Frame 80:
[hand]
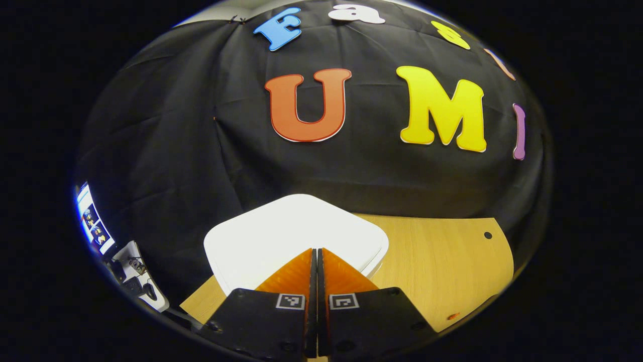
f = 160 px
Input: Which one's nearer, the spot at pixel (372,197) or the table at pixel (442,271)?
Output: table at pixel (442,271)
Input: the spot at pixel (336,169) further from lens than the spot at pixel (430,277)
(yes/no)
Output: yes
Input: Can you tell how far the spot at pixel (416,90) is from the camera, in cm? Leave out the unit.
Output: 33.9
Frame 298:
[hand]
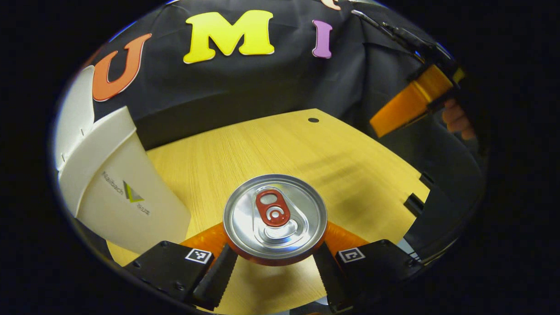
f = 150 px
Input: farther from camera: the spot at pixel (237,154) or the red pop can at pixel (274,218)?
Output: spot at pixel (237,154)
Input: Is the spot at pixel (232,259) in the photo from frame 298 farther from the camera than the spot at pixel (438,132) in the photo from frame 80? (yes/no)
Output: no
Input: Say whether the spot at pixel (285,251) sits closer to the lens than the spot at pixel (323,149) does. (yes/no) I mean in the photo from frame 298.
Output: yes
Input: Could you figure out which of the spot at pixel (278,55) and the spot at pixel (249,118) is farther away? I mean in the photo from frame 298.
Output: spot at pixel (249,118)
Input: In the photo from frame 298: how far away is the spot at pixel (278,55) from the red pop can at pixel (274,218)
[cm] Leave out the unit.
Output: 62.8
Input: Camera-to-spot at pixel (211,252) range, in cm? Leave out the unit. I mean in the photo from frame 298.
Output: 6.9
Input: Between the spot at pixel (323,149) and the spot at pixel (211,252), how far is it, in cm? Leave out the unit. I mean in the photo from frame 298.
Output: 48.0
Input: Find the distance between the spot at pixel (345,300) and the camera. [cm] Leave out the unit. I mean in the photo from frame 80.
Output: 6.1
